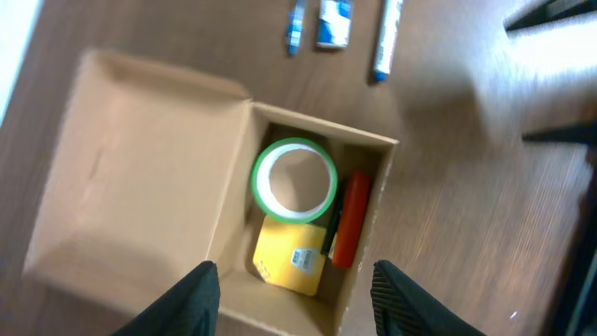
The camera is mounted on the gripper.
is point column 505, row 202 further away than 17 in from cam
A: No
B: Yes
A
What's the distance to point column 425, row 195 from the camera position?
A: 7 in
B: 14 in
B
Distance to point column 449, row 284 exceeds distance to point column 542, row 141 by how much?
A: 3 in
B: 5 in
B
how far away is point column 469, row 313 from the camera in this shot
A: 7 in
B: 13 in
B
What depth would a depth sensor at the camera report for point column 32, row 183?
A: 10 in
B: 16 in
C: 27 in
B
